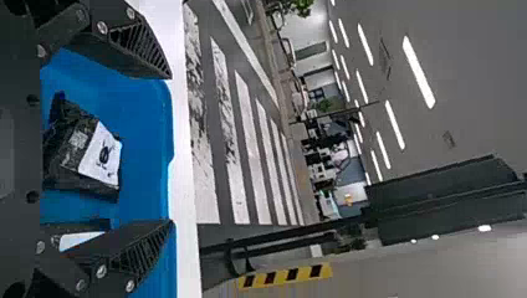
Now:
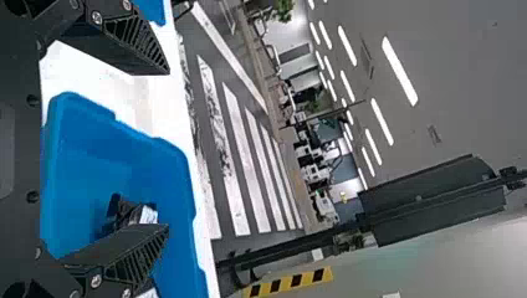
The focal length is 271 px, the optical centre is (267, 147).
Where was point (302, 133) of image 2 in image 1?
[312, 131]
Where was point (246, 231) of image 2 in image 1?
[246, 220]
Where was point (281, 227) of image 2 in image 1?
[282, 222]
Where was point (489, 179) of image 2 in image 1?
[510, 182]
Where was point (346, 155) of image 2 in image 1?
[354, 158]
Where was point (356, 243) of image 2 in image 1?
[357, 246]
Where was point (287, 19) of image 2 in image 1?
[307, 14]
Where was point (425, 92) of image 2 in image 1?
[444, 95]
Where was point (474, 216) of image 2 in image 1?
[489, 221]
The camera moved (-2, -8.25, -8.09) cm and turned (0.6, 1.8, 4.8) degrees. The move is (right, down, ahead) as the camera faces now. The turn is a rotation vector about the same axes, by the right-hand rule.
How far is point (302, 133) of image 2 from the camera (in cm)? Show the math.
Match in image 1: (312, 131)
Lens distortion: small
Without the rotation = (312, 131) rotated by (-0.6, -1.8, -4.8) degrees = (302, 131)
Disparity in y = 131 − 133 = -2 px, too small to triangulate
Depth by eye ≈ 812.6 cm
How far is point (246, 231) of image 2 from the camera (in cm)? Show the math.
Match in image 1: (246, 220)
Lens distortion: small
Without the rotation = (246, 220) rotated by (-0.6, -1.8, -4.8) degrees = (244, 225)
Disparity in y = 225 − 231 = -6 px, too small to triangulate
Depth by eye ≈ 294.0 cm
